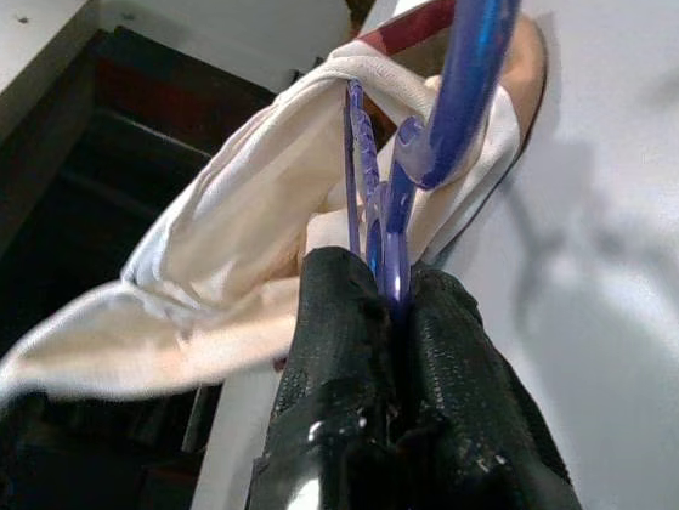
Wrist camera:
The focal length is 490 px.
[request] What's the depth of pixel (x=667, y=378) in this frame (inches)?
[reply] 4.1
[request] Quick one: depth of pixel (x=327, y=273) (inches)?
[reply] 3.2
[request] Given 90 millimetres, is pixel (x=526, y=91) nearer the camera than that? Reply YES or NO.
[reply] NO
